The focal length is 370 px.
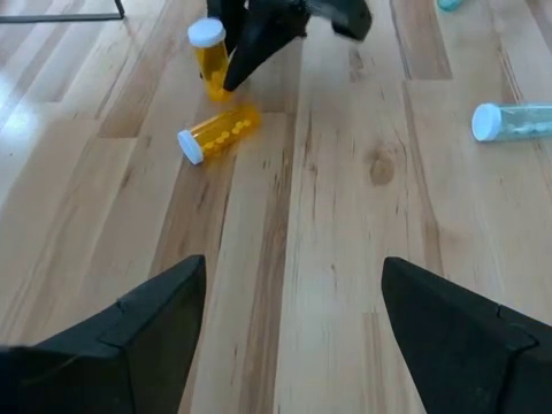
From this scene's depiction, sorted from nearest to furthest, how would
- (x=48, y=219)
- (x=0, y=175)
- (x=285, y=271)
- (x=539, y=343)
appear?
(x=539, y=343) < (x=285, y=271) < (x=48, y=219) < (x=0, y=175)

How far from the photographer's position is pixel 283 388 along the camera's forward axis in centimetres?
20.2

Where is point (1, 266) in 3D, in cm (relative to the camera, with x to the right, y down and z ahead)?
(-19.2, 4.2, 25.5)

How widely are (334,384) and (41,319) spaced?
0.606ft

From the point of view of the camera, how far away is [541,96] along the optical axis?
311 millimetres

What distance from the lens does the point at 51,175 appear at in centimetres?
29.9

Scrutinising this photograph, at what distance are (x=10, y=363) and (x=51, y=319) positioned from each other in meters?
0.24

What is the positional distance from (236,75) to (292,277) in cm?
16.3

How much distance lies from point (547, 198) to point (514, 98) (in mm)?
101

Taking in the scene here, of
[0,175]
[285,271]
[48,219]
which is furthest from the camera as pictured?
[0,175]

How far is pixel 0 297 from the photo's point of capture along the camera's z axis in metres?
0.24

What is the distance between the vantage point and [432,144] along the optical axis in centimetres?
29.0

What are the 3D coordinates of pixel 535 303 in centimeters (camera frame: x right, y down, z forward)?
(15.2, 5.6, 21.8)

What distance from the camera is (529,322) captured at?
0.07 metres

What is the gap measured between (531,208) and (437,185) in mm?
62

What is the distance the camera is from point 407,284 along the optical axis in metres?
0.09

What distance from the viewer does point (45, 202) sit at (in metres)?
0.28

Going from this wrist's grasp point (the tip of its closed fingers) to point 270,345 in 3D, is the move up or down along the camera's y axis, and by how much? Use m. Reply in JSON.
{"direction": "down", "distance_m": 0.060}

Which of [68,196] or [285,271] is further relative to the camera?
[68,196]

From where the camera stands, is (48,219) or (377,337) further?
(48,219)

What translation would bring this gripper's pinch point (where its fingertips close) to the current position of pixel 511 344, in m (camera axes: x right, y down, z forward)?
(0.031, 0.003, -0.048)

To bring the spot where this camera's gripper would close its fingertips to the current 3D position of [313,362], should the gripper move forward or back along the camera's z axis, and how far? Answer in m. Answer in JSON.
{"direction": "forward", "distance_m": 0.099}

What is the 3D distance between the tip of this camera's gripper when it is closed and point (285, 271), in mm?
132

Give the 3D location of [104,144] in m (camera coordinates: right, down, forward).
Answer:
(-0.147, -0.053, 0.314)

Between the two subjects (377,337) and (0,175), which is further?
(0,175)

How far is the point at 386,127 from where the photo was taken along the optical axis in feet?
0.99

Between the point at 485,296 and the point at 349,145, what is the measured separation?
14.2cm
